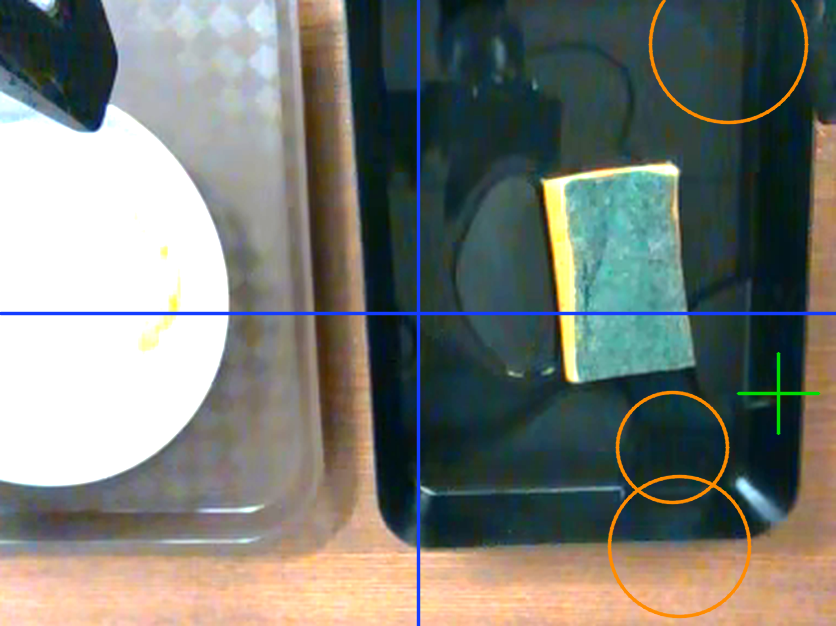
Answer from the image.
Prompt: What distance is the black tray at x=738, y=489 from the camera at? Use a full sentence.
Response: From the look of it, the black tray at x=738, y=489 is 0.345m from the camera.

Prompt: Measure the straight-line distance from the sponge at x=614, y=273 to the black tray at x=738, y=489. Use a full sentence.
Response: Going straight from the sponge at x=614, y=273 to the black tray at x=738, y=489 covers 0.130m.

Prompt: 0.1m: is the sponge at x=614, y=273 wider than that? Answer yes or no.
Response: no

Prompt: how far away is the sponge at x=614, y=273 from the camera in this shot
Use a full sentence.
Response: Along the camera's viewing axis, the sponge at x=614, y=273 is 0.306m out.

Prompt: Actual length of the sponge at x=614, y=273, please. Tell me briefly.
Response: At full length, the sponge at x=614, y=273 measures close to 0.090m.

